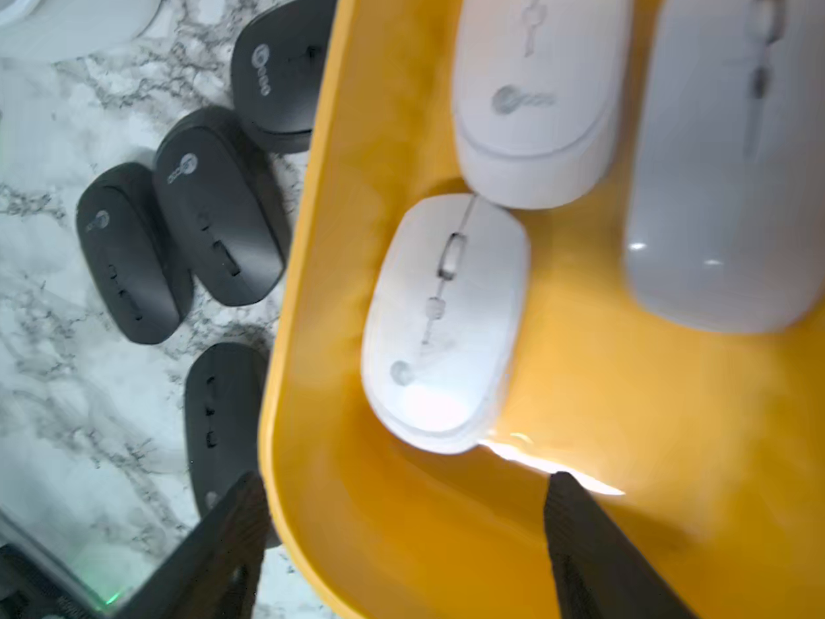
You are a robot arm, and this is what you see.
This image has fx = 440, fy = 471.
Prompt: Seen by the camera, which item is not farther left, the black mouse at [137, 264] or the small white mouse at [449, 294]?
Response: The small white mouse

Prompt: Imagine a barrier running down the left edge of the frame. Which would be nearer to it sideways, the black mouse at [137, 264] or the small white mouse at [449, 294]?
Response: The black mouse

